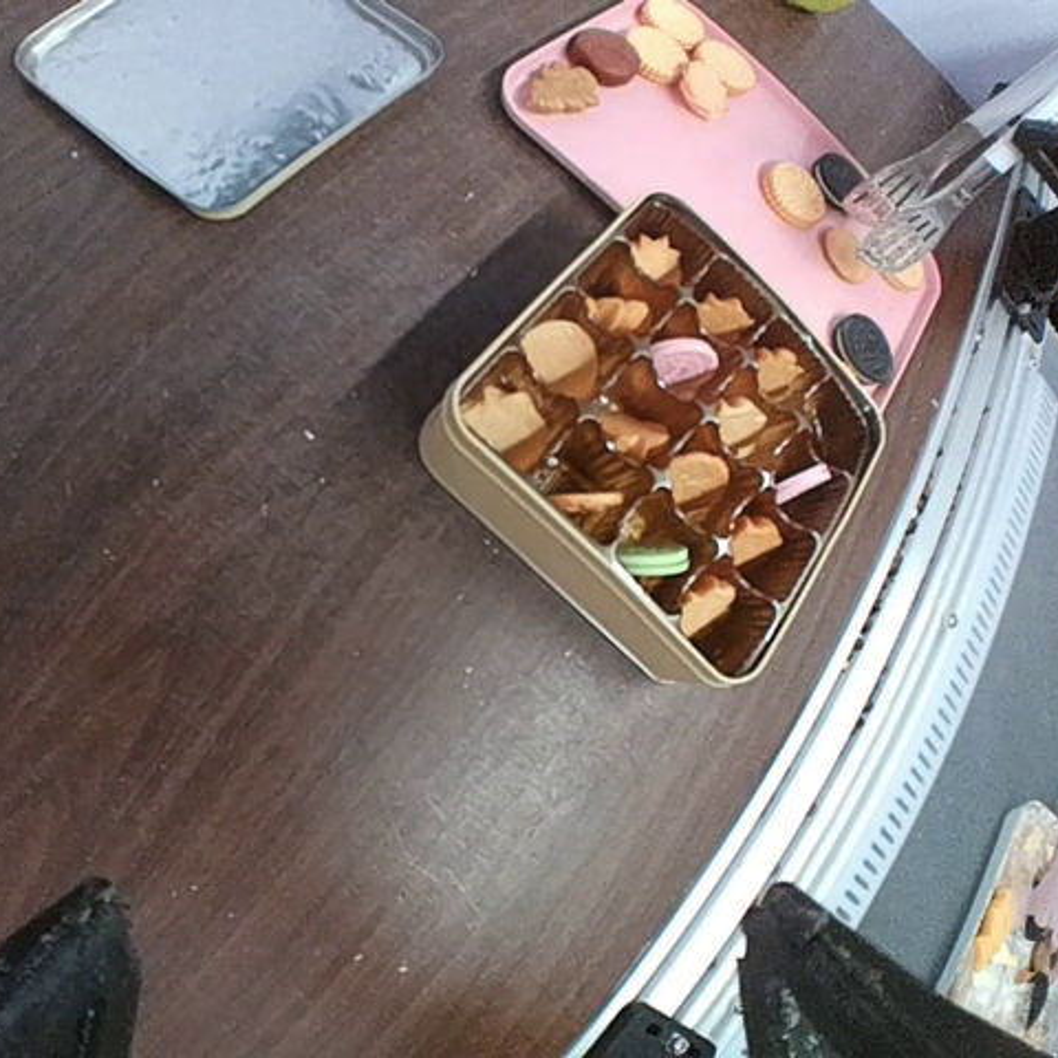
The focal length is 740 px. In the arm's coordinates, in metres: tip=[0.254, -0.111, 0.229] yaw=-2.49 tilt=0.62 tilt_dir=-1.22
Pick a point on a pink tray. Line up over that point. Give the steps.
Pink tray: at (640, 144)
Where the gripper would land: (327, 758)
Gap right in the picture ≈ 0.170 m
Gap up in the picture ≈ 0.348 m
Picture right, in the arm's axes = (cos(yaw), sin(yaw)) = (cos(-2.49), sin(-2.49)) = (-0.795, -0.606)
Picture up, in the arm's axes = (-sin(yaw), cos(yaw)) = (0.606, -0.795)
Move = gap right × picture right + gap up × picture up = 0.170 × (-0.795, -0.606) + 0.348 × (0.606, -0.795) = (0.076, -0.380) m
Target = tip + move = (0.254, -0.111) + (0.076, -0.380) = (0.330, -0.491) m
Length of the move = √(0.076² + (-0.380)²) = 0.388 m
Lined up already (within 0.02 m)? 0.388 ≥ 0.02, so no
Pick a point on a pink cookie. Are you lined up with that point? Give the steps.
Pink cookie: at (679, 358)
Where the gripper would land: (327, 758)
Gap right in the picture ≈ 0.155 m
Gap up in the picture ≈ 0.184 m
Picture right, in the arm's axes = (cos(yaw), sin(yaw)) = (cos(-2.49), sin(-2.49)) = (-0.795, -0.606)
Picture up, in the arm's axes = (-sin(yaw), cos(yaw)) = (0.606, -0.795)
Move = gap right × picture right + gap up × picture up = 0.155 × (-0.795, -0.606) + 0.184 × (0.606, -0.795) = (-0.012, -0.240) m
Target = tip + move = (0.254, -0.111) + (-0.012, -0.240) = (0.242, -0.351) m
Length of the move = √((-0.012)² + (-0.240)²) = 0.240 m
Lined up (within 0.02 m)? 0.240 ≥ 0.02, so no
